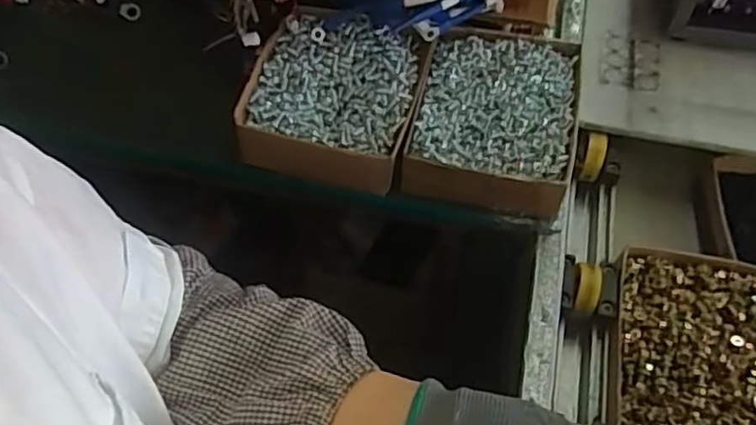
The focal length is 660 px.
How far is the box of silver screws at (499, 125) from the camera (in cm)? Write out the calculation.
Endpoints: (514, 36), (483, 209)
Real span ≈ 15.3 cm
Span in pixels = √((514 - 483)² + (209 - 36)²) = 176 px
Distance = focal length · real span / span in pixels = 660 · 15.3 / 176 = 57.4 cm
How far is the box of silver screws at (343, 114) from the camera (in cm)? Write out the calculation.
Endpoints: (247, 77), (409, 125)
Real span ≈ 15.0 cm
Span in pixels = √((409 - 247)² + (125 - 77)²) = 169 px
Distance = focal length · real span / span in pixels = 660 · 15.0 / 169 = 58.6 cm
